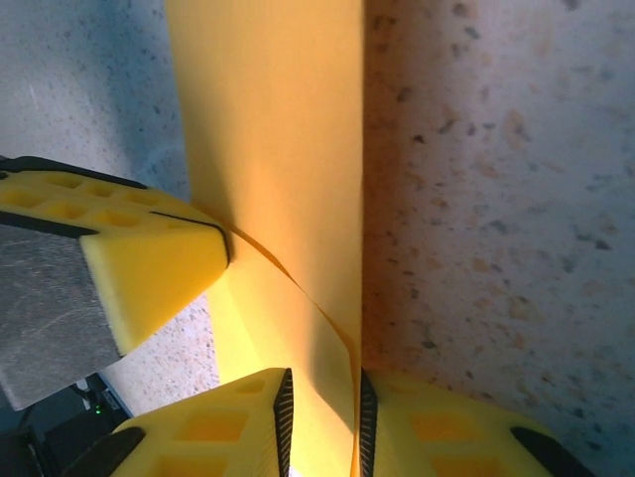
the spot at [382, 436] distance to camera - 6.0 centimetres
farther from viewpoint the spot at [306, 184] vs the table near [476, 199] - the spot at [306, 184]
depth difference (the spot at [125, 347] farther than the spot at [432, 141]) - 3.4 centimetres
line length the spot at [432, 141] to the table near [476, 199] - 1.3 centimetres
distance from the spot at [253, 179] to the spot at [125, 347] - 5.6 centimetres
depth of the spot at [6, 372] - 9.8 centimetres
